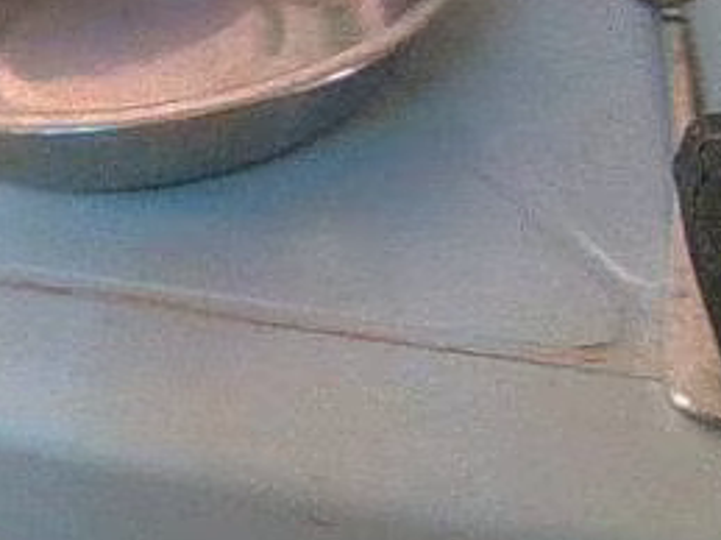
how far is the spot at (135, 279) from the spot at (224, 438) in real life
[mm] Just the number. 39
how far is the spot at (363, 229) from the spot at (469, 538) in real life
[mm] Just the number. 64
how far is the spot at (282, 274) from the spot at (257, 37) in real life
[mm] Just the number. 81
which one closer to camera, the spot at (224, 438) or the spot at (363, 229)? spot at (224, 438)
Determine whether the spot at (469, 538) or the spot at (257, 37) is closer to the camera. spot at (469, 538)
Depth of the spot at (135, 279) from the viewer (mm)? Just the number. 192
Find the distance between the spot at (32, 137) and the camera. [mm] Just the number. 184
